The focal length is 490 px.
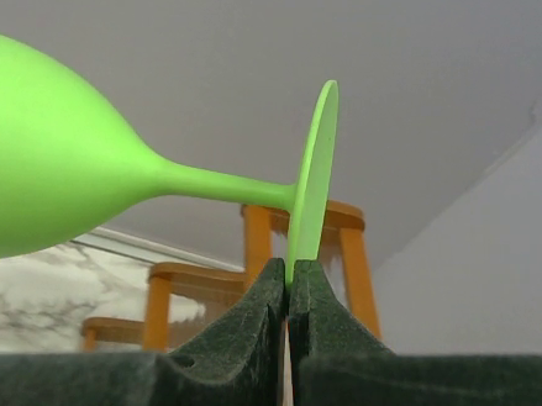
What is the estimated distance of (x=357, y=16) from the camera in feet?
1.381

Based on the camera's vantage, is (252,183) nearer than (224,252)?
Yes

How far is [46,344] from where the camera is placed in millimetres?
541

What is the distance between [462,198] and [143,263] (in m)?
0.413

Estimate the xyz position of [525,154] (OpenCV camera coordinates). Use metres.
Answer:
(0.275, -0.052, 0.501)

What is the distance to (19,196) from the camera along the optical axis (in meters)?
0.147

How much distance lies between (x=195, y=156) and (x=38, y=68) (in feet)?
1.321

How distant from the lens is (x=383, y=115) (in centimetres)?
49.9

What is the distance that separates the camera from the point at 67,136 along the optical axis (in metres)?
0.150

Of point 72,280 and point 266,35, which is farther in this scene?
point 72,280

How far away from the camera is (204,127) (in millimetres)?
526

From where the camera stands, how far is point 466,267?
54.0 centimetres

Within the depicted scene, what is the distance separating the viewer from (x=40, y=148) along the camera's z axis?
146 millimetres

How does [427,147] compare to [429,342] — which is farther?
[429,342]

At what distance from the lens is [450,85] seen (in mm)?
466

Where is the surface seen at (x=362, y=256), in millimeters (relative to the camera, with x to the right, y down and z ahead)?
(75, 44, 395)

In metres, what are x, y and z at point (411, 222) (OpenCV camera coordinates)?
(0.184, 0.026, 0.623)

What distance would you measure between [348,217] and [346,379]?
1.224 feet

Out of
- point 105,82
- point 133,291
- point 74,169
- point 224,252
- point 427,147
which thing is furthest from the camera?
point 224,252

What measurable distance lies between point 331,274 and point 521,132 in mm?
278

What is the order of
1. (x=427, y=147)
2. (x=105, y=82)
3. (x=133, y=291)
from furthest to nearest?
(x=133, y=291)
(x=427, y=147)
(x=105, y=82)

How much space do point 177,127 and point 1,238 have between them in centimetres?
38.5

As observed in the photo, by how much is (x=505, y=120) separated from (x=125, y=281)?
1.584 feet
